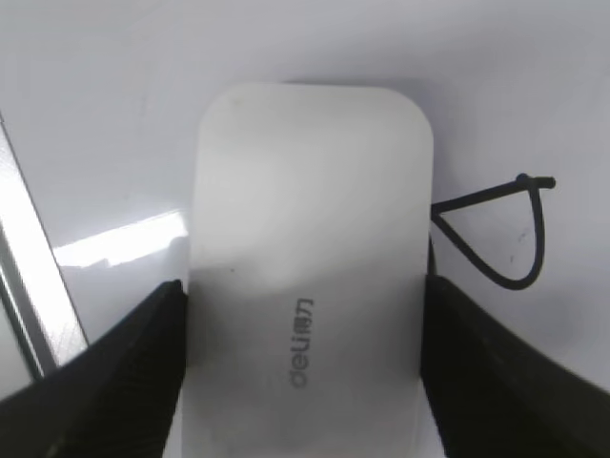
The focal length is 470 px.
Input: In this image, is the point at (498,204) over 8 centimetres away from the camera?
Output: yes
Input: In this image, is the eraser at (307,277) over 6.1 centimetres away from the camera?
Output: yes
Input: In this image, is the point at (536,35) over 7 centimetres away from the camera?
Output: yes
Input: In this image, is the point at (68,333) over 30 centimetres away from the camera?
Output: no
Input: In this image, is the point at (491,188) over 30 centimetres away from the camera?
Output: no
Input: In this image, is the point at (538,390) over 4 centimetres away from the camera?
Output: yes
